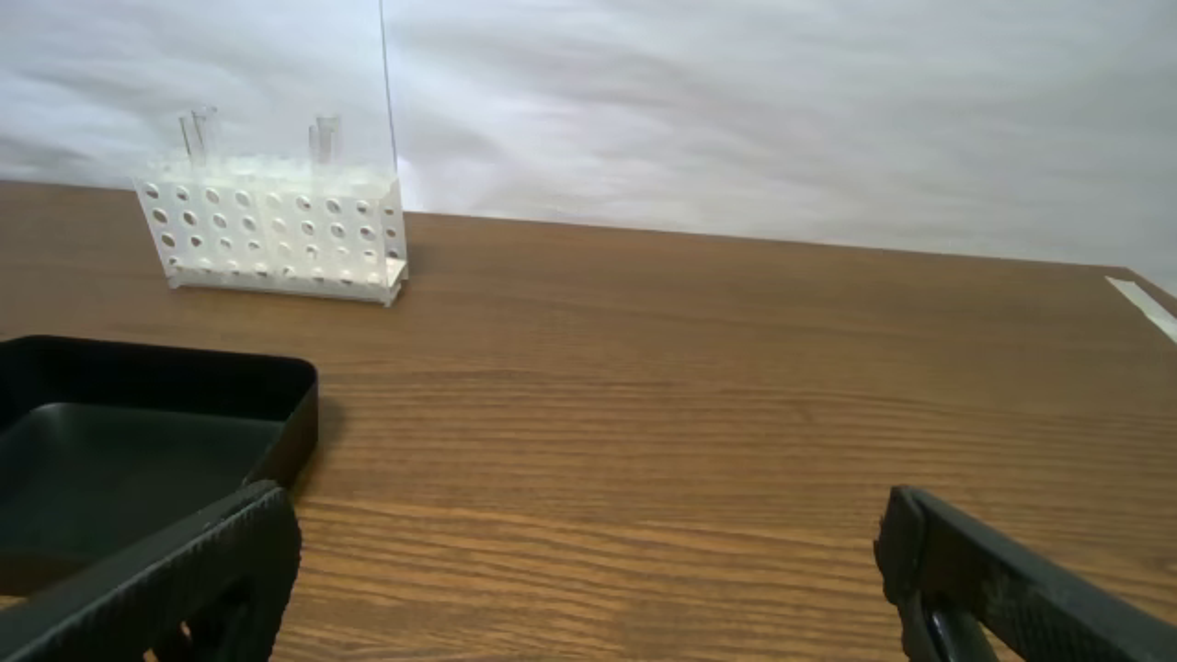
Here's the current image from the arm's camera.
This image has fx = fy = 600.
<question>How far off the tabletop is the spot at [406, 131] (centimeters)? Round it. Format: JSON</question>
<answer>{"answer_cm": 8}</answer>
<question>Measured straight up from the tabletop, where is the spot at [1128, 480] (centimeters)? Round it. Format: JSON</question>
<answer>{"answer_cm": 0}</answer>
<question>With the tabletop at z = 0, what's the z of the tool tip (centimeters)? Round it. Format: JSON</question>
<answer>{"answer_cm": 17}</answer>
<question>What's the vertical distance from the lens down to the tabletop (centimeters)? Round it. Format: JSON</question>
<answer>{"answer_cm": 25}</answer>
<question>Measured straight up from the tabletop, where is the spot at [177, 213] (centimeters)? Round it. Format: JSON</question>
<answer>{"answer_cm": 6}</answer>
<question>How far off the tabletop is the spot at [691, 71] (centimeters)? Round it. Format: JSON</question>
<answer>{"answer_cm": 16}</answer>
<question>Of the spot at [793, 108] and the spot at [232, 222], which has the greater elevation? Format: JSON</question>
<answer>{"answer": "spot at [793, 108]"}</answer>
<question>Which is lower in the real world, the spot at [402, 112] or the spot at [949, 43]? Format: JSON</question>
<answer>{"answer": "spot at [402, 112]"}</answer>
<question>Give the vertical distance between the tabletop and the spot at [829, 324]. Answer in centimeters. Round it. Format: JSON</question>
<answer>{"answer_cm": 0}</answer>
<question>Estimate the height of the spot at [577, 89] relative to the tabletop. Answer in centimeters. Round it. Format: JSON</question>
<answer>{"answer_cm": 13}</answer>
